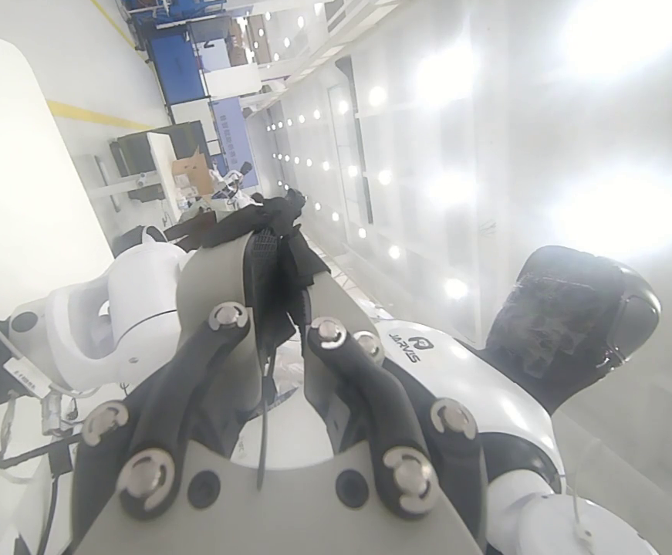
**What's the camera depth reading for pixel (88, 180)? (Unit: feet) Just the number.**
7.6

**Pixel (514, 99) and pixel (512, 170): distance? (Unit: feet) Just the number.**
2.8

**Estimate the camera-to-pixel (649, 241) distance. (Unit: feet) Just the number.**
12.3

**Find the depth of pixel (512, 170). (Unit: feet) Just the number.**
15.2

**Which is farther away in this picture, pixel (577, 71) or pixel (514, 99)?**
pixel (514, 99)

